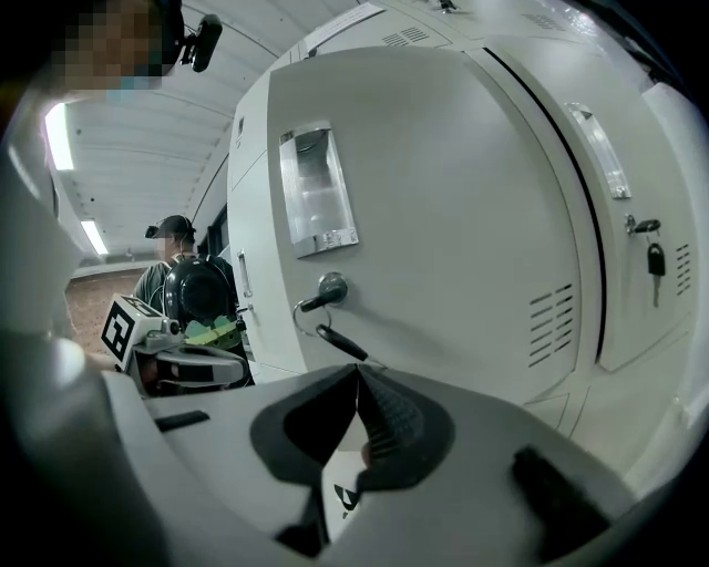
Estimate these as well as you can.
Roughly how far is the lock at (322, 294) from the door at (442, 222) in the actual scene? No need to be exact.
approx. 6 inches
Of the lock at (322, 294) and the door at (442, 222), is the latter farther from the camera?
no
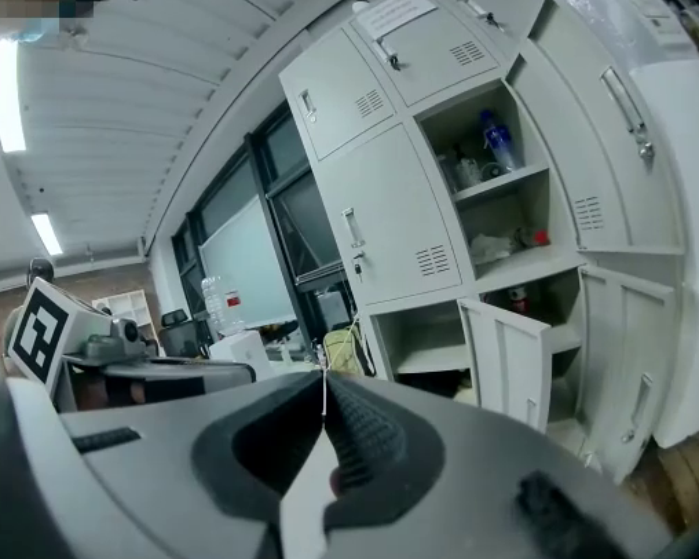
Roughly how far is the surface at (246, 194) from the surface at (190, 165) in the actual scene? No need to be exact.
approx. 33 inches
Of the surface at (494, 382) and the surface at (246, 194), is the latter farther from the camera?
yes
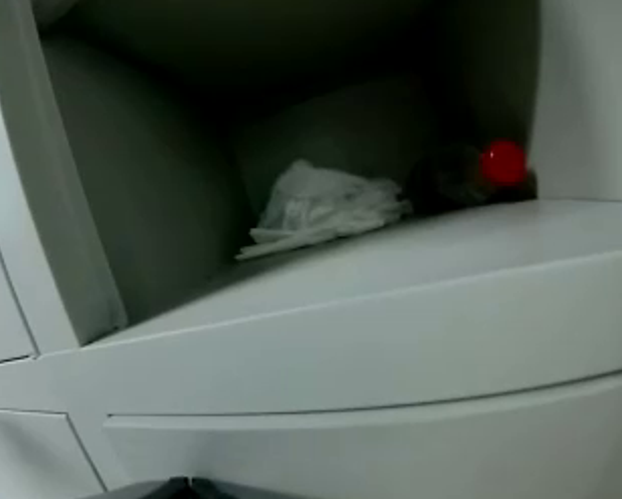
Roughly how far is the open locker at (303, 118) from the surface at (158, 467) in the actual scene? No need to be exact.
approx. 19 inches
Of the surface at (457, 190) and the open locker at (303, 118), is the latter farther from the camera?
yes
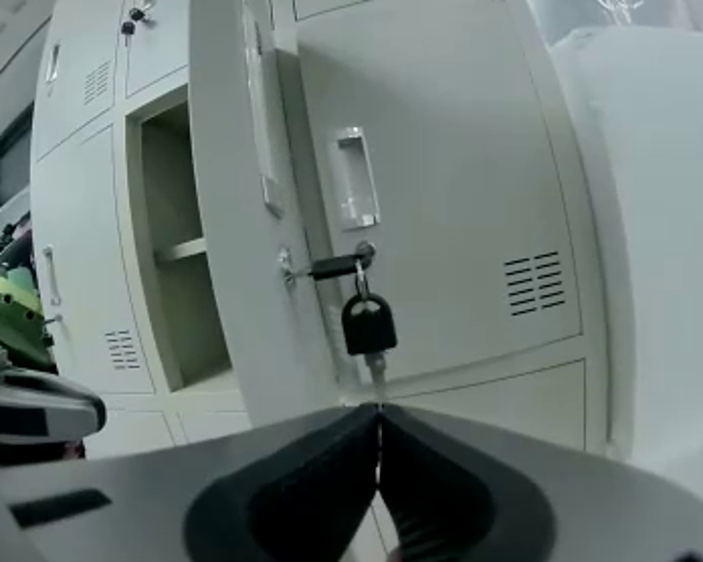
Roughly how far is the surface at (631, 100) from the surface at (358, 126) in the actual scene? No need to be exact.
approx. 12 inches
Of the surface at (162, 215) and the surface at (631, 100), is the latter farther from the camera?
no
